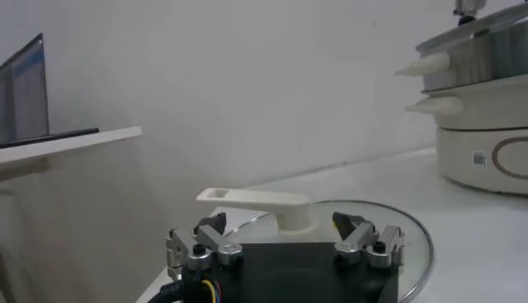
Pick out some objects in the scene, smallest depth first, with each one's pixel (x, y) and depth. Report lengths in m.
- glass pot lid: [418, 258]; 0.267 m
- glass pot lid: [503, 19]; 0.292 m
- white electric cooker: [474, 73]; 0.321 m
- white shelf: [16, 161]; 0.385 m
- laptop: [24, 114]; 0.714 m

